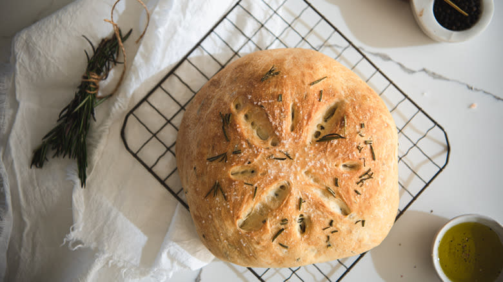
The span of the bundle of rosemary along its longest direction is 17 centimetres.
The width of the round bread loaf is 21 centimetres.
Of the round bread loaf and the bundle of rosemary, the shallower in depth is the round bread loaf.
The actual distance between the bundle of rosemary at pixel (80, 109) and the round bread loaf at pixel (288, 161) is close to 23 centimetres.
